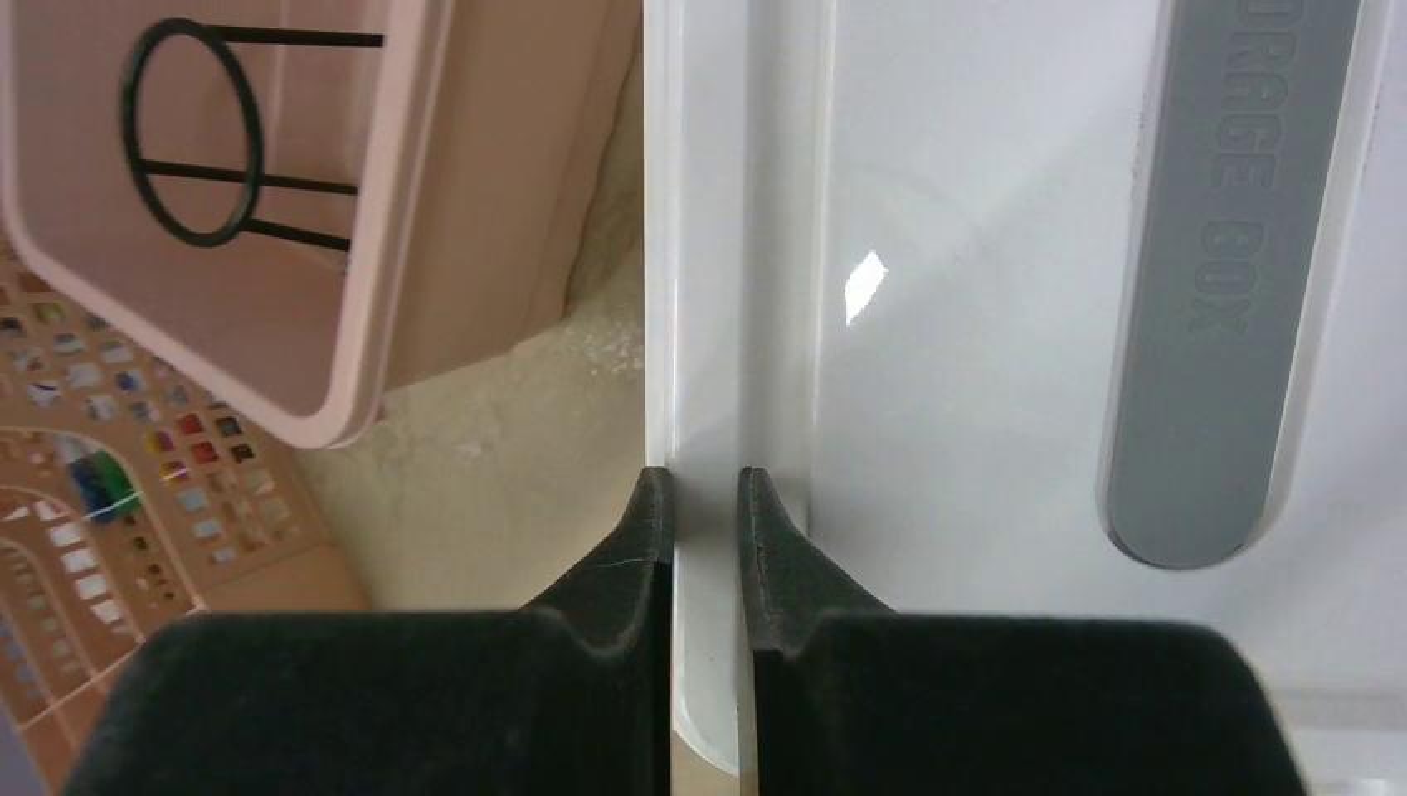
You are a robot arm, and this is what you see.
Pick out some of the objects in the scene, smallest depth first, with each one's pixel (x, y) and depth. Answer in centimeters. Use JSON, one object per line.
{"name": "pink plastic bin", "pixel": [472, 141], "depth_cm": 23.6}
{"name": "orange plastic basket", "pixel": [218, 514], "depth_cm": 43.3}

